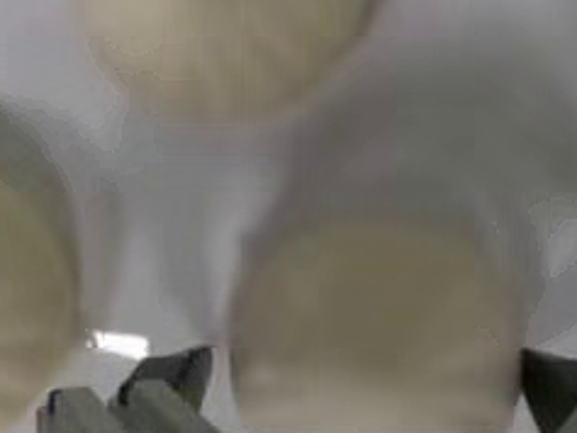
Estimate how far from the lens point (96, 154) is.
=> 236 mm
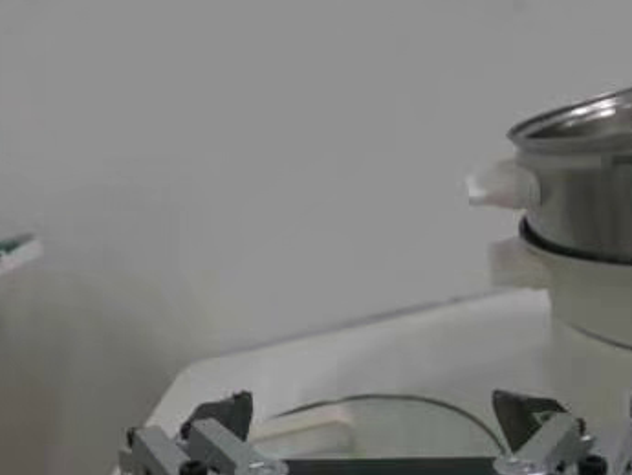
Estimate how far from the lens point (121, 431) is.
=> 853 mm
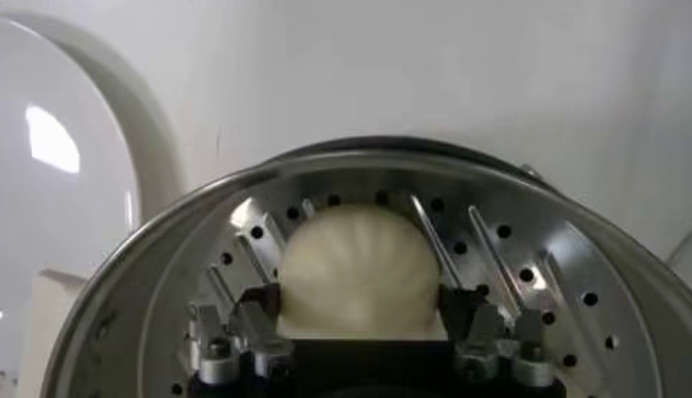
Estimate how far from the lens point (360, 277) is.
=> 234 mm
